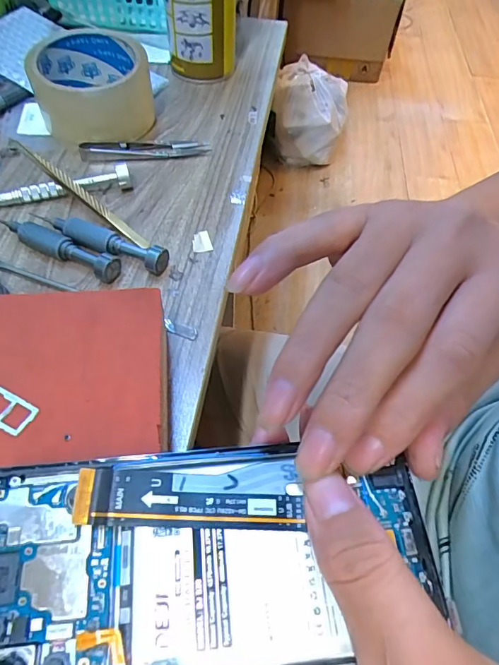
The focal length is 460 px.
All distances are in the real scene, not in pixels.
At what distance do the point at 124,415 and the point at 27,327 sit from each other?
7.4 centimetres

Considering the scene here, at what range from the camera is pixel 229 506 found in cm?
15.7

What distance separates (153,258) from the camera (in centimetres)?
29.8

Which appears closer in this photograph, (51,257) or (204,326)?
(204,326)

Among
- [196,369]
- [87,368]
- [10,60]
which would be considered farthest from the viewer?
[10,60]

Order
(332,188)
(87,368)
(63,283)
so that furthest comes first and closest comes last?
(332,188)
(63,283)
(87,368)

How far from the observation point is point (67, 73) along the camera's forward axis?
412 mm

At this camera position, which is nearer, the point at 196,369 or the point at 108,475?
the point at 108,475

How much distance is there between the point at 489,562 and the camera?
269mm

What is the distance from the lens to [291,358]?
15.5cm

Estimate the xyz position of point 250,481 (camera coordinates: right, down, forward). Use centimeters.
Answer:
(0.0, 5.3, 16.2)

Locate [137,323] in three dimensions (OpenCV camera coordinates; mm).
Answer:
(-57, -5, 235)

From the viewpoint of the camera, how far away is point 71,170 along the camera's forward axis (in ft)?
1.222

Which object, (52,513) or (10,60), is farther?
(10,60)

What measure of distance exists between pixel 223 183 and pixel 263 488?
268 millimetres

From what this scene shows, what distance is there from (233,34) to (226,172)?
209 millimetres

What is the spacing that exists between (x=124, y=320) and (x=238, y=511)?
0.120m

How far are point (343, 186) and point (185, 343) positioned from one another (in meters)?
1.488

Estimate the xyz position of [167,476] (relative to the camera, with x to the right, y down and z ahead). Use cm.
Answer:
(-2.9, 5.0, 16.0)

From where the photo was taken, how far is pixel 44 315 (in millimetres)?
237

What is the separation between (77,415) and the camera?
8.07 inches

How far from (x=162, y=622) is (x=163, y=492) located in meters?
0.038

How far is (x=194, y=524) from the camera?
6.03 inches
